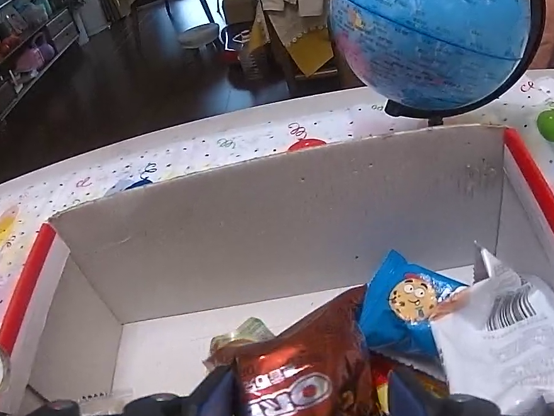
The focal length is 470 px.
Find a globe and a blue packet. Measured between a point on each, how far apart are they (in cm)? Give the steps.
Globe: at (429, 2), depth ≈ 22.6 cm
Blue packet: at (405, 292), depth ≈ 25.3 cm
Difference in the image plane ≈ 16.2 cm
Depth difference = 25.3 − 22.6 = 2.7 cm
Straight-line distance = √(difference in the image plane² + depth difference²) = √(16.2² + 2.7²) = 16.4 cm
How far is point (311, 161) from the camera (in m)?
0.246
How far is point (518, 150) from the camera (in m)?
0.219
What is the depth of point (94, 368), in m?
0.279
